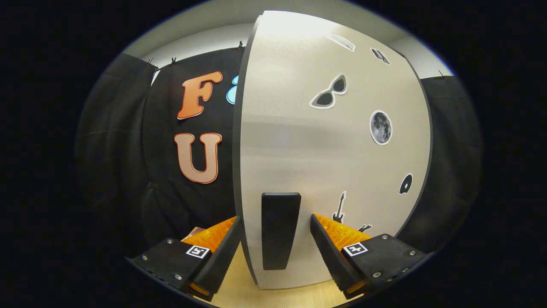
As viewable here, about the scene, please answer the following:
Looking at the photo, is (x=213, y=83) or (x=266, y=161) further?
(x=213, y=83)

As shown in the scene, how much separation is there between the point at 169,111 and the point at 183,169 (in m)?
0.413

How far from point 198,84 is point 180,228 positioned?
1.042m

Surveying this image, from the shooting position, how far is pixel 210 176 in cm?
62.0

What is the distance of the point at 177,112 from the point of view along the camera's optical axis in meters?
0.593

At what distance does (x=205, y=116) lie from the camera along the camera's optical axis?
0.594 metres

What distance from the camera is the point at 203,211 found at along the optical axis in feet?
2.130

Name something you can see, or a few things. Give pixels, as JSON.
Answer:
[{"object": "handle", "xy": [280, 229]}, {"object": "cabinet door", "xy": [324, 146]}]

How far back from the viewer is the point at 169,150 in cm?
61.4

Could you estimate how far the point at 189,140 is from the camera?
1.975 ft

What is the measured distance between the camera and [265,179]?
137mm

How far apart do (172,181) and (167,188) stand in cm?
8.5

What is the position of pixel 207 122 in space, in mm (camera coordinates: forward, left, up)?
(596, 339, 207)

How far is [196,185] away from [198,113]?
0.424 metres

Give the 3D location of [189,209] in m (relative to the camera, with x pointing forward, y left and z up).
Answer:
(0.650, 0.513, -0.335)

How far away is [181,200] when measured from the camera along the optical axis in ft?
2.111

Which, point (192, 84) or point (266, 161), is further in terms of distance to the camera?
point (192, 84)
